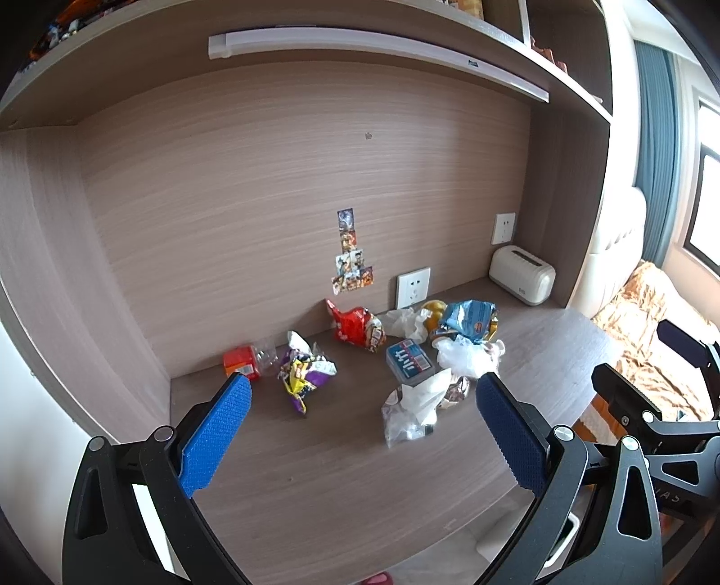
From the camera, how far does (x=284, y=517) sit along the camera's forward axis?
263mm

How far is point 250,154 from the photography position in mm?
321

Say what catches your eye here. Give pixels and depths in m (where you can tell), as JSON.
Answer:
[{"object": "crumpled clear bag", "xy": [414, 411]}, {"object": "blue chip bag", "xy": [470, 317], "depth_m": 0.462}, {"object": "bench", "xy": [323, 486], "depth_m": 0.304}, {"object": "blue card", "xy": [409, 362], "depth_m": 0.438}, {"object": "red snack bag", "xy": [357, 326], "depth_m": 0.488}, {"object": "white plastic wad", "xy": [466, 357], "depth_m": 0.370}]

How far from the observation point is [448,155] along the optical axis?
0.46 meters

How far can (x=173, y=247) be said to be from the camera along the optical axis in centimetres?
33.4

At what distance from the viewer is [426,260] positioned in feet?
1.90

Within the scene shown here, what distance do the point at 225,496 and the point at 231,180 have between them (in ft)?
1.44

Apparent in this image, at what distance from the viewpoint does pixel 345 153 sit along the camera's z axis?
15.00 inches

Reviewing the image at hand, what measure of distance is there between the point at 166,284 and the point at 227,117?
0.866 ft

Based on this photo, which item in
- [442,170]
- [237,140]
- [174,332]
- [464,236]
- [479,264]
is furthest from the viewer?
[479,264]

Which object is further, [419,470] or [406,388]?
[406,388]

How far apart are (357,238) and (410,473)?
382mm

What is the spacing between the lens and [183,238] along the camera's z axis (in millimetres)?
336

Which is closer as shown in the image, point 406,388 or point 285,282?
point 406,388

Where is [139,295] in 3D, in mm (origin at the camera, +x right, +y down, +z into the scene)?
(-353, -10, 338)

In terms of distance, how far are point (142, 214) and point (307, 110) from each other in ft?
0.91

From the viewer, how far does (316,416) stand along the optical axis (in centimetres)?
39.5

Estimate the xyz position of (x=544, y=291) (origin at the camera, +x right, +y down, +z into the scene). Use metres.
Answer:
(0.451, -0.027, 0.574)
